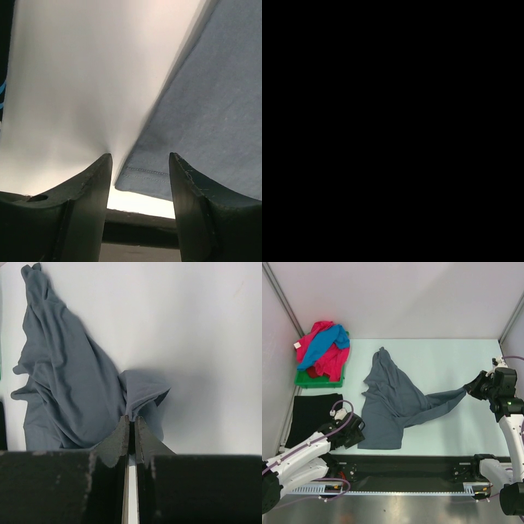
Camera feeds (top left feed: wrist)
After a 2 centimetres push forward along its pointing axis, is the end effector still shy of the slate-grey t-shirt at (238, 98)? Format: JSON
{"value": true}

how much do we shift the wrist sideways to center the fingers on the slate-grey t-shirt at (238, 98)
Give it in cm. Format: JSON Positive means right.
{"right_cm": 7.2}

